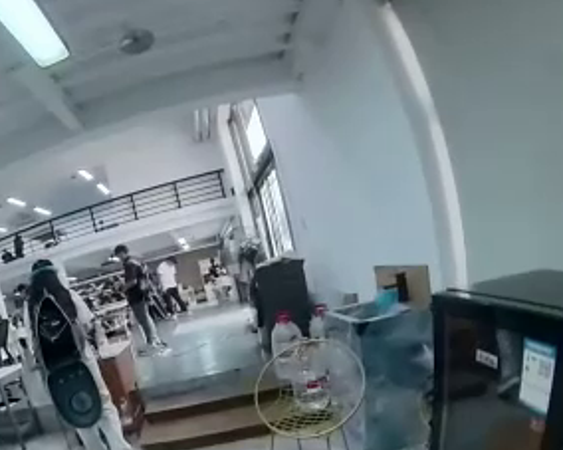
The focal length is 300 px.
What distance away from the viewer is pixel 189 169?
4549 mm

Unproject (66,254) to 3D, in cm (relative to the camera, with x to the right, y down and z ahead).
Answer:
(-306.4, 25.5, 365.3)

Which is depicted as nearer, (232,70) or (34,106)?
(34,106)

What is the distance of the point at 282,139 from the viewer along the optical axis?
12.040ft

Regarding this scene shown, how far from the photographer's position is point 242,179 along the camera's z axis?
4720mm

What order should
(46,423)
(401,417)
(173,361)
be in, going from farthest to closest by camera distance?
1. (173,361)
2. (46,423)
3. (401,417)

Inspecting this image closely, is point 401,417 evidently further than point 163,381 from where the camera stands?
No

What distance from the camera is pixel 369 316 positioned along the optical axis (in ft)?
6.160

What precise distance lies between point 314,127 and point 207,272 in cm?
262.7

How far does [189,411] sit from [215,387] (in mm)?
341

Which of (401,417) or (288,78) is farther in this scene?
(288,78)

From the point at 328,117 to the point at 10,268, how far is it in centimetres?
444.1

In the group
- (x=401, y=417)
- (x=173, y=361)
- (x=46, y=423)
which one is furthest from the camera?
(x=173, y=361)

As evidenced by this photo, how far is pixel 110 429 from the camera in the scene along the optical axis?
56.72 inches

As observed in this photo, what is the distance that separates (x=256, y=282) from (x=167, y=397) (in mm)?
1377

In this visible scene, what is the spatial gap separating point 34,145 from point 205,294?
3085 millimetres

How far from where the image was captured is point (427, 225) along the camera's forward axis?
1730 mm

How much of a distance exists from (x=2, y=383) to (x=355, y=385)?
2.827 metres

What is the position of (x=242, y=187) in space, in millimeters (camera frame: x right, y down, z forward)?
(-562, -575, 4698)

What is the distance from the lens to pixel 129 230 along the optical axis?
4.051 metres

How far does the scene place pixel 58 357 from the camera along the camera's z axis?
1293mm

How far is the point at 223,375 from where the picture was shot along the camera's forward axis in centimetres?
238.2

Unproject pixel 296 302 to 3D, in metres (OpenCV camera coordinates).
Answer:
(0.162, 0.729, 2.913)
